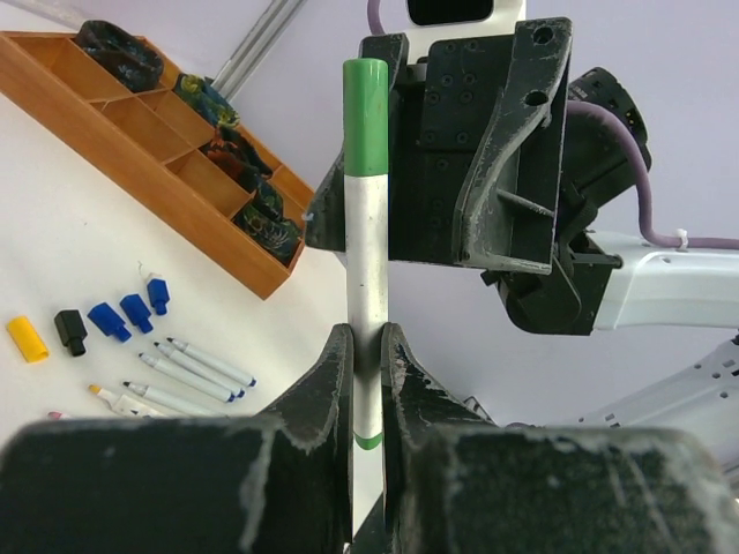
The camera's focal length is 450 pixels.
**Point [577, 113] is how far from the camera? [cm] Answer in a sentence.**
The distance between the lens and point [577, 113] is 24.1cm.

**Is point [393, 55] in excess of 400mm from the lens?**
no

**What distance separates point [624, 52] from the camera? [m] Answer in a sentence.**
In camera coordinates, point [624, 52] has a depth of 0.625m.

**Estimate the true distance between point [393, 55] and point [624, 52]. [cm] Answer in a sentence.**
A string stretched from point [393, 55] to point [624, 52] would measure 59.8cm.

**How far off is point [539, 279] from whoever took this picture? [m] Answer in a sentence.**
The distance between the lens and point [539, 279] is 0.271m.

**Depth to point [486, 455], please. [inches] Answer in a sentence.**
From the lens, point [486, 455] is about 1.3in away.

